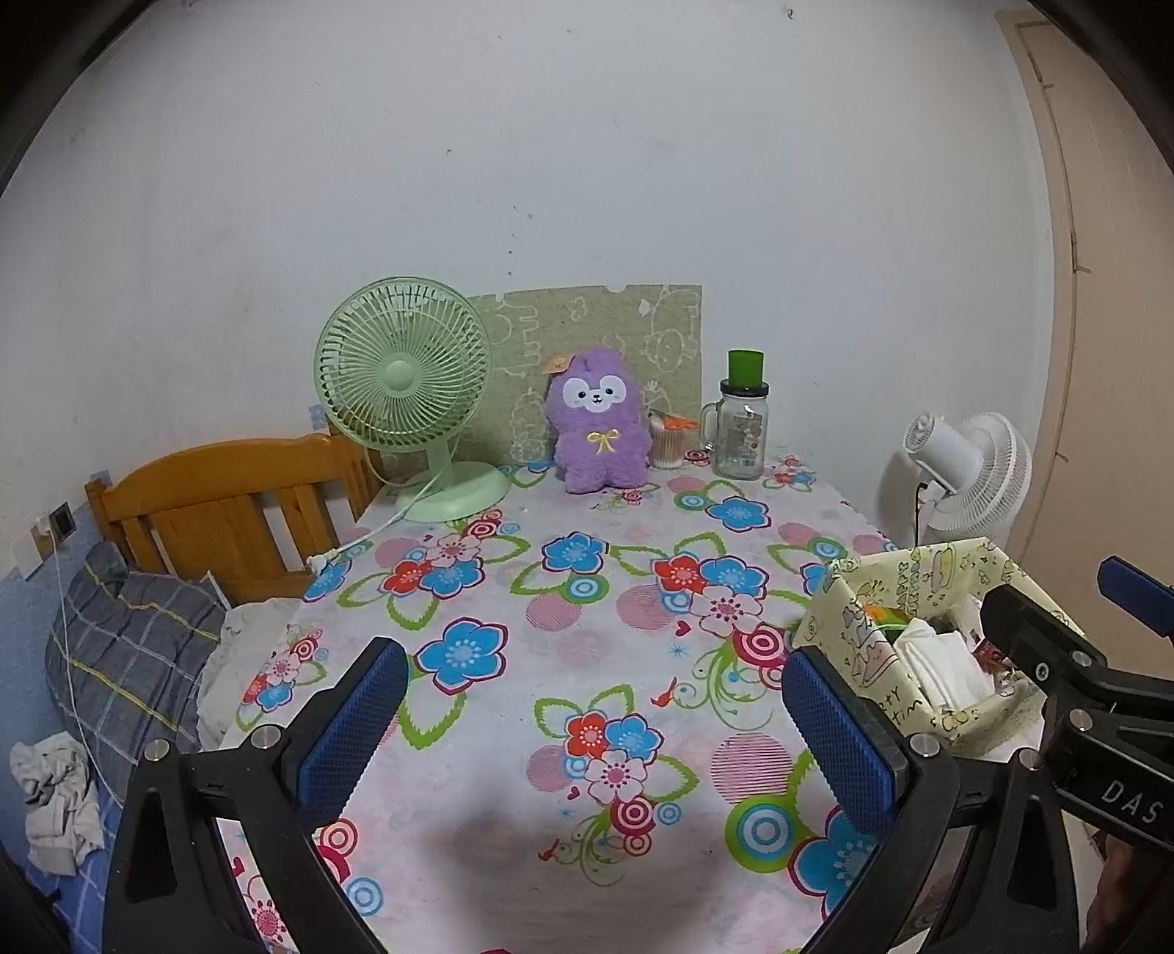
How broad is the purple plush toy located at (x=593, y=402), in cm? Return JSON.
Answer: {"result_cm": 12.4}
farther from camera: the green cap located at (x=743, y=362) or the wooden headboard located at (x=238, y=548)? Return JSON.
Answer: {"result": "wooden headboard"}
